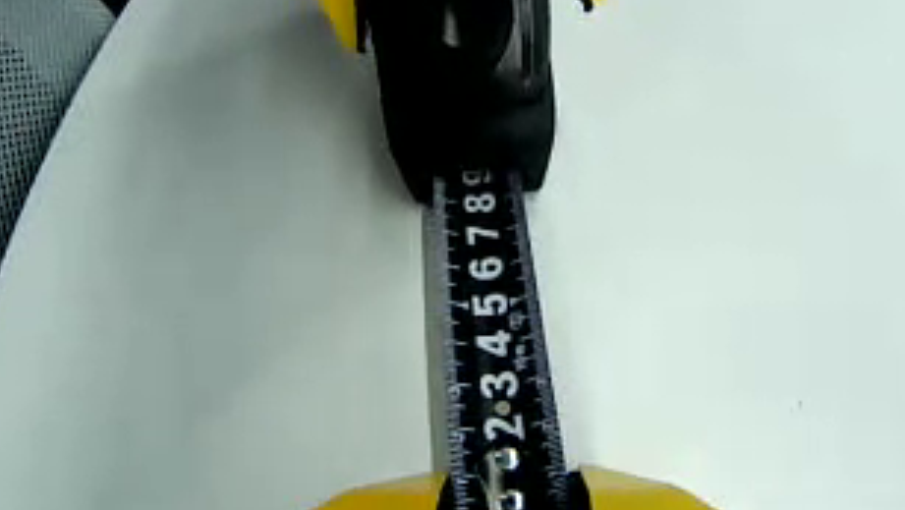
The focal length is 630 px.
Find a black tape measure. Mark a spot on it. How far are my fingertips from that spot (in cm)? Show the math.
Where the fingertips would meet: at (512, 469), depth ≈ 12.5 cm
Black tape measure: at (502, 402), depth ≈ 12.7 cm
Forward = object depth - fingertip depth = 12.7 - 12.5 = 0.2 cm
Right of the fingertips ≈ -0.2 cm
Down from the fingertips ≈ -1.5 cm
Straight-line distance = sqrt(forward^2 + right^2 + down^2) = sqrt(0.2^2 + (-0.2)^2 + (-1.5)^2) = 1.5 cm
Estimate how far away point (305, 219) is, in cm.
17.5
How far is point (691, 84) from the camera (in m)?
0.204
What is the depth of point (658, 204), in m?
0.172
